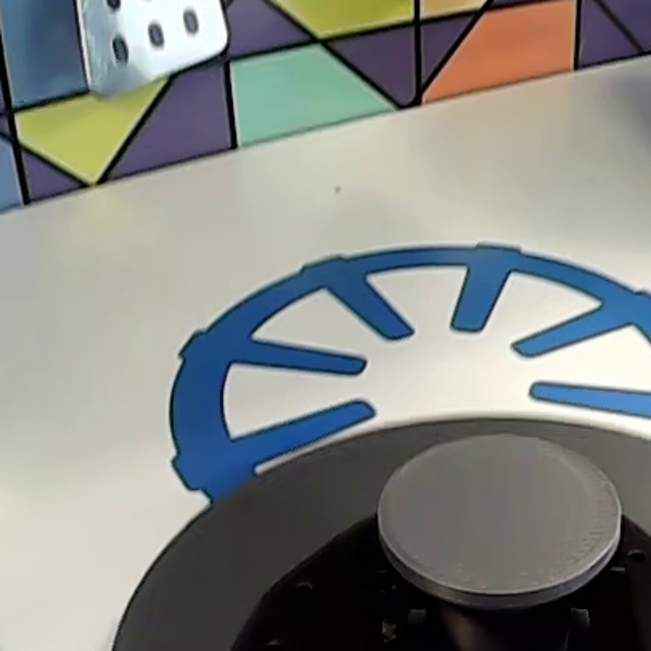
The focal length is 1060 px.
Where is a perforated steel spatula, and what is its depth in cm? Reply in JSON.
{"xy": [145, 12], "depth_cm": 22.2}
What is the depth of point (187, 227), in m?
0.24
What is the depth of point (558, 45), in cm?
31.3
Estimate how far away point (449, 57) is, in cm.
29.3
